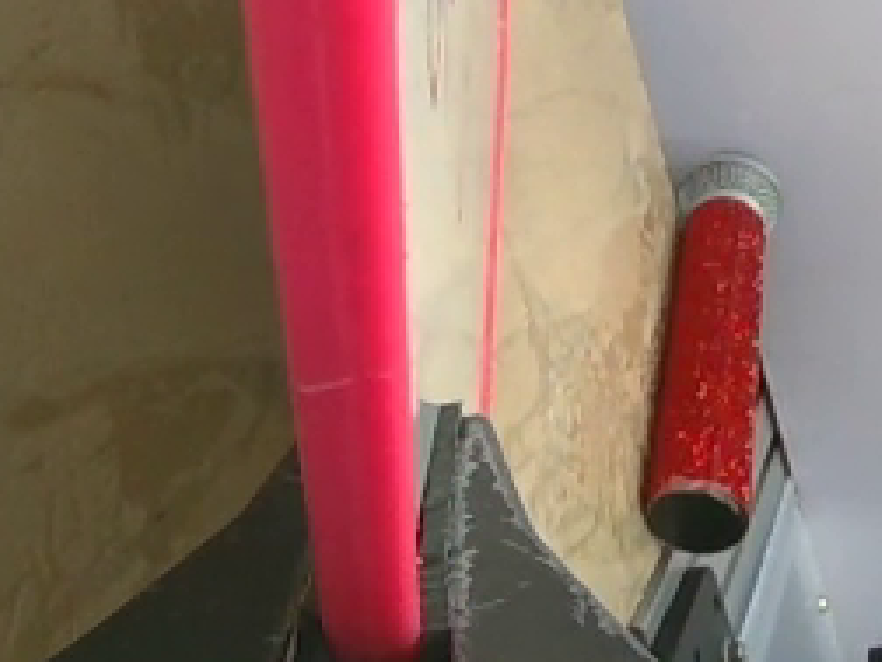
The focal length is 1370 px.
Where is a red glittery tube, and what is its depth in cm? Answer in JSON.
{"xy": [701, 481], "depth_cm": 51.4}
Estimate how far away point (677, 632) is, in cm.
49.7
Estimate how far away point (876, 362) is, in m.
0.702
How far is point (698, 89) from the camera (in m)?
0.681
